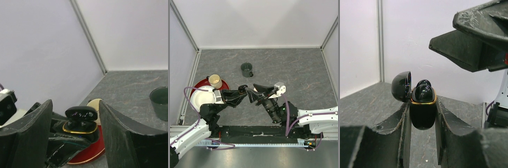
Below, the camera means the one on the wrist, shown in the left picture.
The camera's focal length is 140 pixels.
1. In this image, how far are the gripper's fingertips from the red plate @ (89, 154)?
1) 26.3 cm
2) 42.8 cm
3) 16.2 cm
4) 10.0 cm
2
